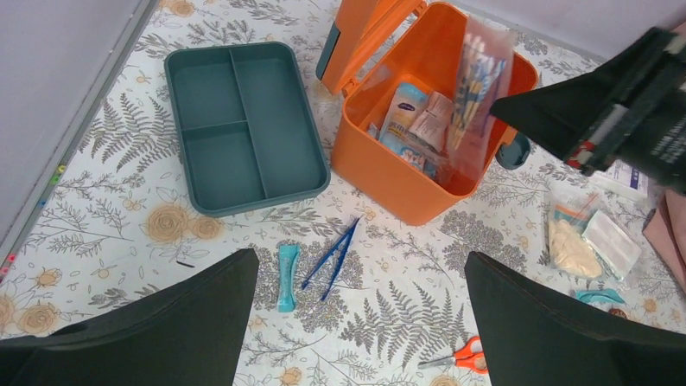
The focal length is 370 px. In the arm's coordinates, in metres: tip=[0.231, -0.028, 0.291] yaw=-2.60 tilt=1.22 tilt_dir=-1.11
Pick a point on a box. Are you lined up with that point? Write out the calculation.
Box: at (423, 56)
Going straight down, the gripper lands at: (307, 312)
Error right in the image: about 0.137 m
Error up in the image: about 0.340 m
Image right, in the arm's axes = (cos(yaw), sin(yaw)) = (cos(-2.60), sin(-2.60)) = (-0.857, -0.516)
Image up, in the arm's axes = (-sin(yaw), cos(yaw)) = (0.516, -0.857)
Move = error right * image right + error up * image up = 0.137 * (-0.857, -0.516) + 0.340 * (0.516, -0.857) = (0.058, -0.362) m
New position = tip + move = (0.231, -0.028) + (0.058, -0.362) = (0.289, -0.390) m
Distance to move = sqrt(0.058^2 + (-0.362)^2) = 0.367 m
Lined up (within 0.02 m)? 0.367 >= 0.02, so no
